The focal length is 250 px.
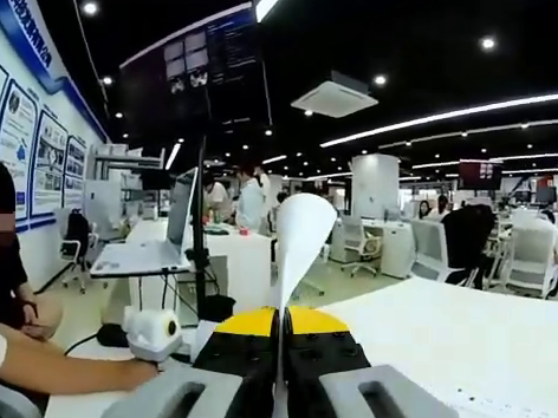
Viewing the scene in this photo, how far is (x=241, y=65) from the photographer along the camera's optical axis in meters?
0.57

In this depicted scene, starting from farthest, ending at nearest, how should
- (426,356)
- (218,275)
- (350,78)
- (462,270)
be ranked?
(350,78) → (218,275) → (462,270) → (426,356)

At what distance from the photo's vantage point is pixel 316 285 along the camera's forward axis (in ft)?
10.81

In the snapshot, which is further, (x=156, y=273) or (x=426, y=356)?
(x=156, y=273)

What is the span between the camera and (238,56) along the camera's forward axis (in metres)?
0.56

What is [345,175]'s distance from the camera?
5631mm

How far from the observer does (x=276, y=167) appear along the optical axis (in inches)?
227.38

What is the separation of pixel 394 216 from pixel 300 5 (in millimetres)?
3959

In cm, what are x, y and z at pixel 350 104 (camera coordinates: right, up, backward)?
(101.5, 147.3, -320.3)

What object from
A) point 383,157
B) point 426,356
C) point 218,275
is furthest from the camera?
point 383,157

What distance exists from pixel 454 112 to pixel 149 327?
14.580ft

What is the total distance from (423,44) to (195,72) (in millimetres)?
2899

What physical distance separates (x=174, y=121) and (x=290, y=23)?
87.30 inches

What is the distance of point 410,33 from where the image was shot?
196.8cm

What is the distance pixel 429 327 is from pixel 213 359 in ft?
2.09

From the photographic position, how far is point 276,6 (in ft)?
4.80

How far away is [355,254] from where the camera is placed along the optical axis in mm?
3961

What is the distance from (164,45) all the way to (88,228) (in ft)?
7.87

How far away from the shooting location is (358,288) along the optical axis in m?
3.09

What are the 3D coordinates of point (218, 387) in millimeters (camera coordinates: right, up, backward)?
(-21, -62, -68)

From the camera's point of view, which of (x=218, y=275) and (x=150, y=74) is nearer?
(x=150, y=74)

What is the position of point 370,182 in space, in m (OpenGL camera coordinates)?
(2.079, 0.590, -5.371)

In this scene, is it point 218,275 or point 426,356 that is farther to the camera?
point 218,275
